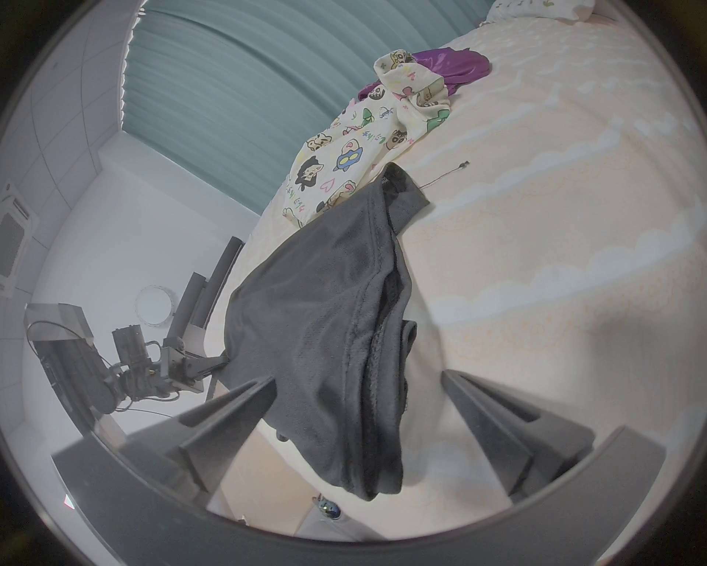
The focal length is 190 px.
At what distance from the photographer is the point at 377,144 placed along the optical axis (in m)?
0.21

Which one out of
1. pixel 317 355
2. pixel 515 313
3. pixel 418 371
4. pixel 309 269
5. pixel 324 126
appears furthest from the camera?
pixel 324 126

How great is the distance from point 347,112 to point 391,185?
0.31 m

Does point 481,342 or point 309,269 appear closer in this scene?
point 481,342

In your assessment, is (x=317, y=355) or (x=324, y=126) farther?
(x=324, y=126)

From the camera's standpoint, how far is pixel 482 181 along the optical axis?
10.6 cm

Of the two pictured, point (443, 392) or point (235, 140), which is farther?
point (235, 140)

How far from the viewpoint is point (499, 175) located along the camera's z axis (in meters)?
0.10

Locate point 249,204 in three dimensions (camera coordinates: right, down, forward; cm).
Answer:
(-138.5, -105.1, 224.1)

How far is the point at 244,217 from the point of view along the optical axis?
2.27 m

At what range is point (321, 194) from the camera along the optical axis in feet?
0.77

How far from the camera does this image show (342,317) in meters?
0.12

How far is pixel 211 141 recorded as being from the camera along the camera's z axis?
140.1 cm

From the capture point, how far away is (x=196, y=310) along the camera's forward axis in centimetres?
177.6

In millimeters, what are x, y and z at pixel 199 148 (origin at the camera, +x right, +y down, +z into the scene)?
(-1696, -1488, 1466)

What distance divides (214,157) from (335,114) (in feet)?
4.80

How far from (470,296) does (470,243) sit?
0.03 metres

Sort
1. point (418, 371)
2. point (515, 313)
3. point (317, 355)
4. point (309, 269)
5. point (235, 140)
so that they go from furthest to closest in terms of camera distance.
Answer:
point (235, 140)
point (309, 269)
point (317, 355)
point (418, 371)
point (515, 313)

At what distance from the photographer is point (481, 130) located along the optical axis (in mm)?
121

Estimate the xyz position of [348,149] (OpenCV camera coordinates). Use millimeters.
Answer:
(-6, -189, 236)

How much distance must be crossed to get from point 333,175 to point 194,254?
2487 millimetres

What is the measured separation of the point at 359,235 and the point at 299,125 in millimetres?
1762

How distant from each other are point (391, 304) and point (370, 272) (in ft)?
0.10
